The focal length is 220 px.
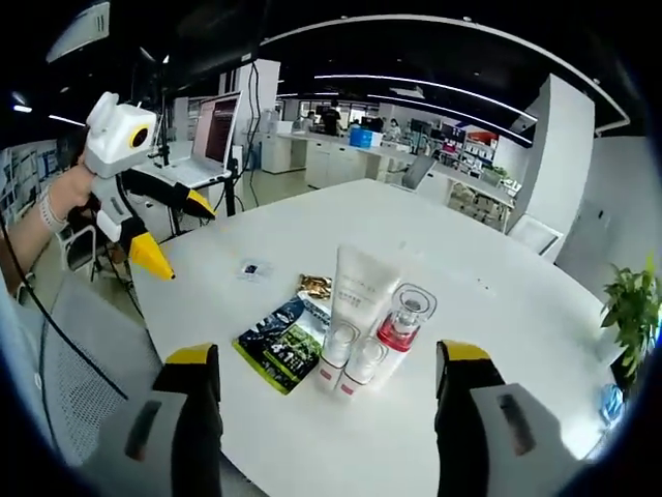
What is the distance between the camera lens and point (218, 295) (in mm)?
352

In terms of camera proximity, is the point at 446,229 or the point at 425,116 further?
the point at 425,116

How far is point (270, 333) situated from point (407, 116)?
604.7 cm

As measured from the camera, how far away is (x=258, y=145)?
3.470m

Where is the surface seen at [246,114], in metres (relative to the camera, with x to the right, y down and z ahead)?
(-1.539, -2.515, 3.333)

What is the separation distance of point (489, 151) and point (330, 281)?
228.79 inches

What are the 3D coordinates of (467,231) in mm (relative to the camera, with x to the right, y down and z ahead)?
(551, -68, 744)

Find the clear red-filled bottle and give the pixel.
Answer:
(398, 326)

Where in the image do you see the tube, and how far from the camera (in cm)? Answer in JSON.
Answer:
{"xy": [357, 290], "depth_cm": 19.0}

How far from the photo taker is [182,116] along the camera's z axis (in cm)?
348.8

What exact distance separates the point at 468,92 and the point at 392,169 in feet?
8.910

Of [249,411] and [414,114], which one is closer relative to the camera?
[249,411]

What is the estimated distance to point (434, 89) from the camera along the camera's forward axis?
3.763m

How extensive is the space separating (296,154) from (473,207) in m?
3.372

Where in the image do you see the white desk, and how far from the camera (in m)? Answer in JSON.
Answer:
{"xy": [497, 311], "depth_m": 0.381}

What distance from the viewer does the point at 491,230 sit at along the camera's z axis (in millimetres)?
812

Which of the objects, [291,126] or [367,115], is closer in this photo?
[291,126]

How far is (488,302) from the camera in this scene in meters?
0.402

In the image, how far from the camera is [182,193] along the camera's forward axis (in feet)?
0.711

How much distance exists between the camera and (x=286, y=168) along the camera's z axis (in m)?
3.586
